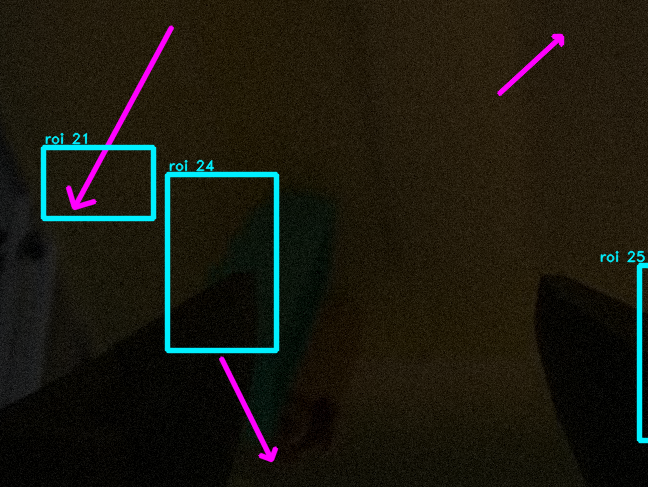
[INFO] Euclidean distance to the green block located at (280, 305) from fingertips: 4.6 cm
